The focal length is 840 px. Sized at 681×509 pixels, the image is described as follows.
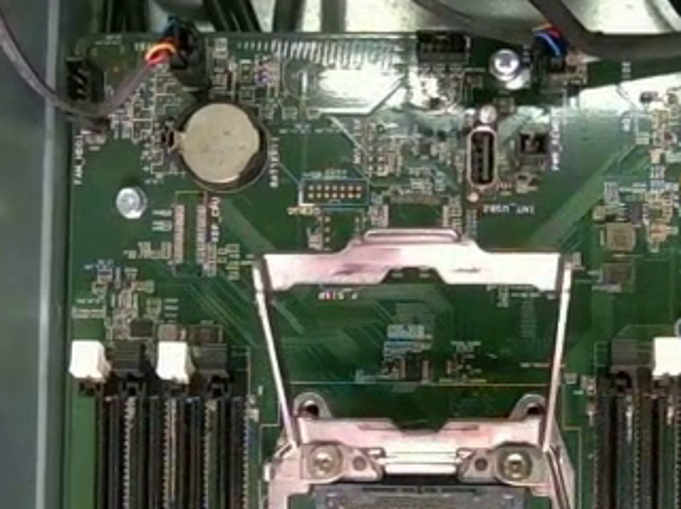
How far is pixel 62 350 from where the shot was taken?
0.729 ft

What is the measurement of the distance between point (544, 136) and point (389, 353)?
2.60 inches

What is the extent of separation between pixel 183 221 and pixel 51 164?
35mm

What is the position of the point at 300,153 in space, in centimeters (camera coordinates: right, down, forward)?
(-1.0, -2.5, 22.0)

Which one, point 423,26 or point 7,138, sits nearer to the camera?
point 7,138

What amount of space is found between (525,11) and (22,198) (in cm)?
13.7

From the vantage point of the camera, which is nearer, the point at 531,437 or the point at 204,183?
the point at 531,437

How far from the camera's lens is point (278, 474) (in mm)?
209

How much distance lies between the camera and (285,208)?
219 millimetres

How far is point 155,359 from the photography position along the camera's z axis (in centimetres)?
21.6

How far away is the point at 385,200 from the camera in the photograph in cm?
21.6

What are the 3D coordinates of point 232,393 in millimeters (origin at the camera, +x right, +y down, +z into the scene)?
(-27, 35, 212)

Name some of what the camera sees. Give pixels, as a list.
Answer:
- cpu cover [414, 264]

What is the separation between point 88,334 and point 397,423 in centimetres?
8.2

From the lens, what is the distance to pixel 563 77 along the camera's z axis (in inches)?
8.39

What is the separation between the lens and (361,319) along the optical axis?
0.213 m

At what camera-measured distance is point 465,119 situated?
215 millimetres

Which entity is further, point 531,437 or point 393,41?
point 393,41
